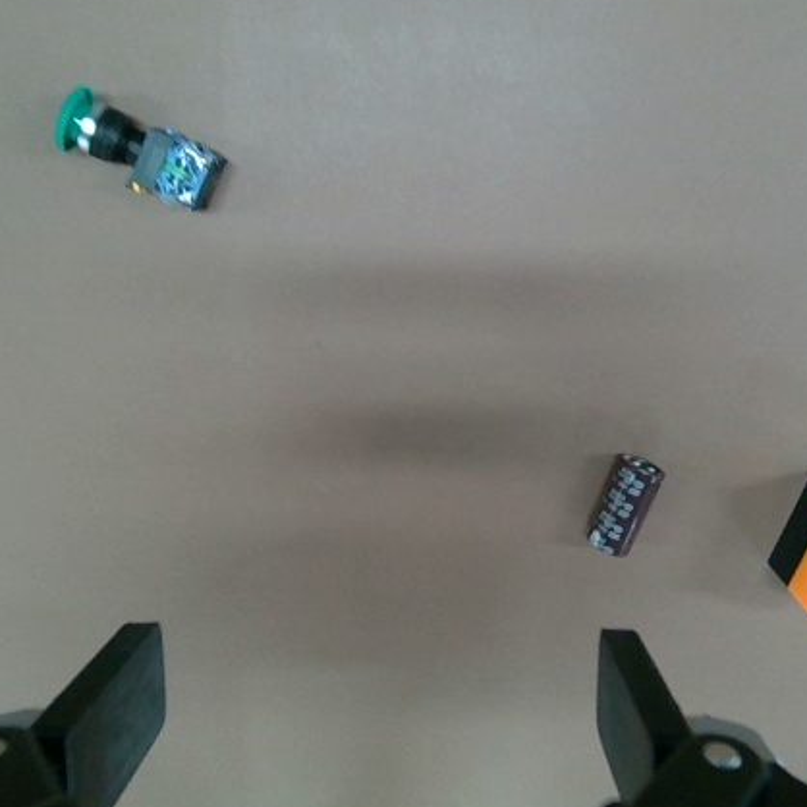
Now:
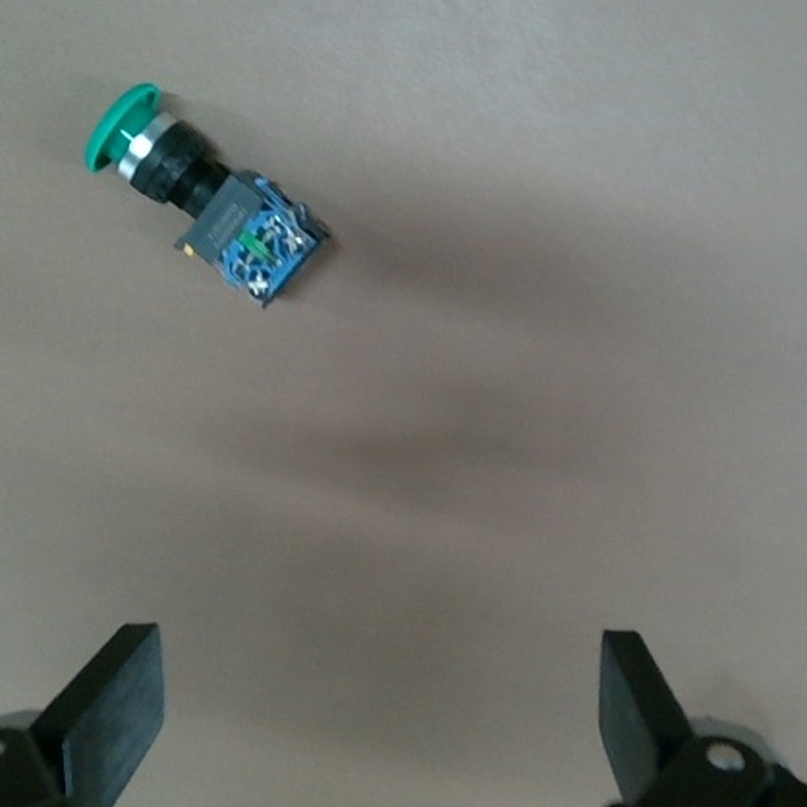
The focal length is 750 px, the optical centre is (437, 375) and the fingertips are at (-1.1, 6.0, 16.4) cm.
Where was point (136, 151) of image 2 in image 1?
[86, 130]
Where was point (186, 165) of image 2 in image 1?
[119, 130]
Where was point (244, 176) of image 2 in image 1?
[157, 130]
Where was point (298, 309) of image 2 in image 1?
[221, 213]
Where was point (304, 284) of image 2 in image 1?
[219, 195]
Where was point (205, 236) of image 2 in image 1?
[143, 173]
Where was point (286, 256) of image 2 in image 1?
[197, 173]
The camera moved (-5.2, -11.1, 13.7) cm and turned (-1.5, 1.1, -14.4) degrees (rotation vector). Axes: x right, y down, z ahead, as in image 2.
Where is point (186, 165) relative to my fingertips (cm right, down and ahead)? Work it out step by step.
Same point in image 1: (119, 130)
Lens distortion: small
Without the rotation = (119, 130) rotated by (1.5, -1.1, 14.4) degrees = (174, 32)
Shift in y = 32 − 165 = -133 px
Pixels from centre = 32 − 375 = -343 px
Depth = (focal length × move down − pixels from centre × move ahead) ÷ shift = (750 × (-11.1) − (-343) × 13.7) ÷ (-133) = (-8325 − (-4699.1)) ÷ (-133) = -3625.9 ÷ (-133) = 27.3 cm
Right of the camera = (x − centre x) × depth ÷ focal length = (186 − 437) × 27.3 ÷ 750 = -9.1 cm
Down from the camera = (y − centre y) × depth ÷ focal length = (165 − 375) × 27.3 ÷ 750 = -7.6 cm
From the fingertips = (right, down, depth) − fingertips = (-9.1, -7.6, 27.3) − (-1.1, 6.0, 16.4) = (-8.0, -13.6, 10.9) cm
Is that point where the fingertips would close? no
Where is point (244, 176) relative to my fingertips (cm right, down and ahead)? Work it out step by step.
Same point in image 1: (157, 130)
Lens distortion: small
Without the rotation = (157, 130) rotated by (1.5, -1.1, 14.4) degrees = (211, 41)
Shift in y = 41 − 176 = -135 px
Pixels from centre = 41 − 375 = -334 px
Depth = (focal length × move down − pixels from centre × move ahead) ÷ shift = (750 × (-11.1) − (-334) × 13.7) ÷ (-135) = (-8325 − (-4575.8)) ÷ (-135) = -3749.2 ÷ (-135) = 27.8 cm
Right of the camera = (x − centre x) × depth ÷ focal length = (244 − 437) × 27.8 ÷ 750 = -7.2 cm
Down from the camera = (y − centre y) × depth ÷ focal length = (176 − 375) × 27.8 ÷ 750 = -7.4 cm
From the fingertips = (right, down, depth) − fingertips = (-7.2, -7.4, 27.8) − (-1.1, 6.0, 16.4) = (-6.1, -13.4, 11.4) cm
Is that point where the fingertips would close? no
